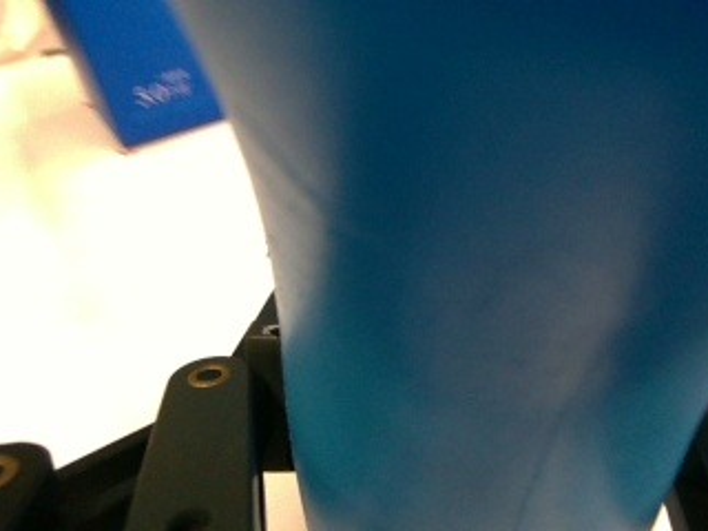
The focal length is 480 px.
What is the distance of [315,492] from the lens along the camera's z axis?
78 millimetres

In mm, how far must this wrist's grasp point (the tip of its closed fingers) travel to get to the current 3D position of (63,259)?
209

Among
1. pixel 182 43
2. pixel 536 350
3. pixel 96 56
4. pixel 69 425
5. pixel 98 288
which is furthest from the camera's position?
pixel 182 43

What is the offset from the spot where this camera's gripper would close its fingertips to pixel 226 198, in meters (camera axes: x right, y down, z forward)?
(-0.089, -0.044, 0.164)

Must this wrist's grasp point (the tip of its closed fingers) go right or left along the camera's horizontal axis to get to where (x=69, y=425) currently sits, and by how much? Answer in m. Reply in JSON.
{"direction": "left", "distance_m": 0.118}

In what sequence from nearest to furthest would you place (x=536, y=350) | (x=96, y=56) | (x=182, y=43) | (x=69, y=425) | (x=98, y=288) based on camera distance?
1. (x=536, y=350)
2. (x=69, y=425)
3. (x=98, y=288)
4. (x=96, y=56)
5. (x=182, y=43)

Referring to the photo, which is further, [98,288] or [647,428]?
[98,288]

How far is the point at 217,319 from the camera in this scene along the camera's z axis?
20.9 centimetres

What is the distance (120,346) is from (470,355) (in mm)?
185

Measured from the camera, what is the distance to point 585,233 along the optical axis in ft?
0.146

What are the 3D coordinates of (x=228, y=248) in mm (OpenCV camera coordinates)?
(-61, -8, 243)

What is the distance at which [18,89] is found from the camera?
1.349ft

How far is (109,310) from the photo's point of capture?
0.218m

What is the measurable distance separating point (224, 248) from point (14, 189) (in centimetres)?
14.8

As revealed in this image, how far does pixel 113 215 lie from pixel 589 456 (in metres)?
0.269

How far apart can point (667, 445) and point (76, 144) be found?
36.7 cm

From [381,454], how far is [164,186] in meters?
0.260

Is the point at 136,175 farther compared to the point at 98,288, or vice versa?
the point at 136,175

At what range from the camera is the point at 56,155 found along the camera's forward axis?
324mm

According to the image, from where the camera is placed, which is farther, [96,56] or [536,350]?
[96,56]

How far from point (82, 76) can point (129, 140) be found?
4.4cm

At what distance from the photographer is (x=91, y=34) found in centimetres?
28.2

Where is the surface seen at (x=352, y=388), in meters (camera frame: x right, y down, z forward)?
(0.000, 0.016, 0.063)

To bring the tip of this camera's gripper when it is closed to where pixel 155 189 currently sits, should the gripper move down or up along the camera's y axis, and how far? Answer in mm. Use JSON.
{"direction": "up", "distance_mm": 51}

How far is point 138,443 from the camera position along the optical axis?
0.073 m

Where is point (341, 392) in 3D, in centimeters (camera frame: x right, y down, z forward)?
(-0.1, 1.7, 6.4)

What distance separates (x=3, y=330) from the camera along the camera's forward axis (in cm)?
21.4
